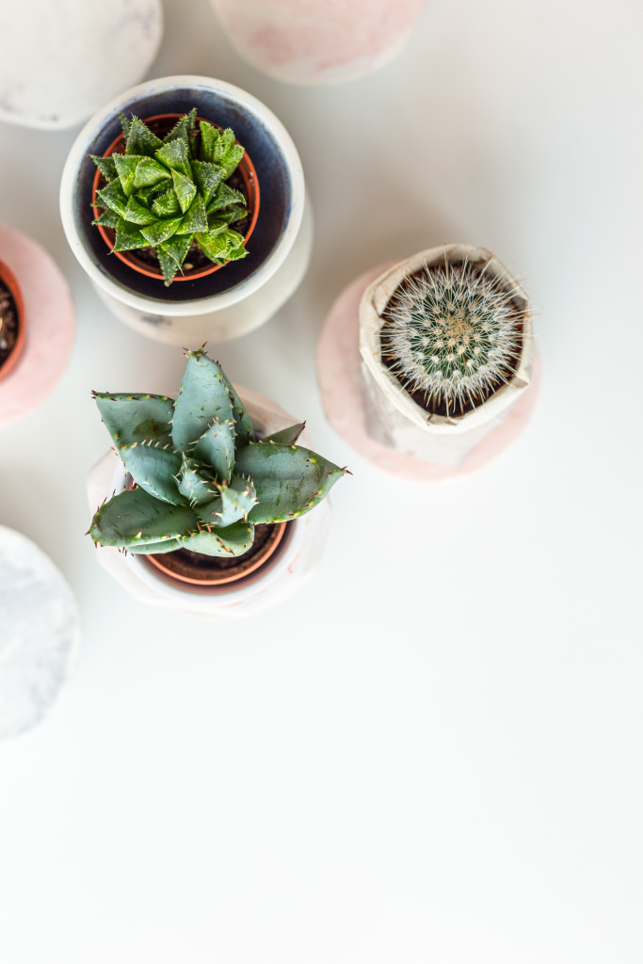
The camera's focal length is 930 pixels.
Input: I need to know: is the pink concrete stand at pixel (352,397) nearer the camera than the green succulent rosette at pixel (201,470) is?
Output: no
Input: Depth reading at the white concrete planter at pixel (234,281), in centimeters? A rough figure will do. Don't use digits.
Output: thirty-eight centimetres
Input: Give me the depth of the terracotta inner pot at pixel (205,263). I need it in centimeters. A rough figure will do. Don't use digits.
Output: thirty-nine centimetres
Input: Of point (326,590) and point (185,114), which sits deeper in the scene?
Output: point (326,590)
